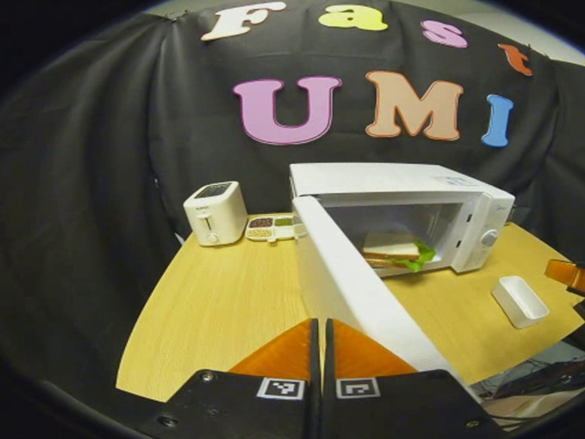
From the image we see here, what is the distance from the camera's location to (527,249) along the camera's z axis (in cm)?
51.8

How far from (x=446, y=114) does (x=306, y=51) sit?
0.50m

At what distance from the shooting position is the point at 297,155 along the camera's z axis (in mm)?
739

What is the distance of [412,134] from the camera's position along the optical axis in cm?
67.3

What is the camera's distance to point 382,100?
2.063 feet

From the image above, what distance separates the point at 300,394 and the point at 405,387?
3.8 centimetres

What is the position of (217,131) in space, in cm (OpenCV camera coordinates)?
(-24.0, -31.1, 70.9)

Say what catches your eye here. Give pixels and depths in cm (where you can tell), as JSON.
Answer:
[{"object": "open microwave door", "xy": [360, 298]}, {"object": "sandwich", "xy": [395, 250], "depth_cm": 43.6}, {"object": "white toaster", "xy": [215, 214], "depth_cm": 59.4}, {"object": "wooden table", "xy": [213, 314], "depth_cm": 40.2}, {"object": "small compartment tray", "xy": [271, 228], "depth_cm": 70.9}, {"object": "white microwave", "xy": [399, 182], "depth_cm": 39.3}]

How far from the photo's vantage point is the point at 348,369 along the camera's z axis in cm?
8.4

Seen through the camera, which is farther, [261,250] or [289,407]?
[261,250]

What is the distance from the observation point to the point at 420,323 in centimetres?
35.0

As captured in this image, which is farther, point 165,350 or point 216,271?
point 216,271

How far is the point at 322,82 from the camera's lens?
618 mm

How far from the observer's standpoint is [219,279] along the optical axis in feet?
1.64

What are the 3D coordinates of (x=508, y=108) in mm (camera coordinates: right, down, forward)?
(769, -493, 561)

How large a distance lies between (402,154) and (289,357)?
76.6cm

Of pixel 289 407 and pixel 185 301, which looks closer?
pixel 289 407

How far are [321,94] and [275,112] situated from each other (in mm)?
147
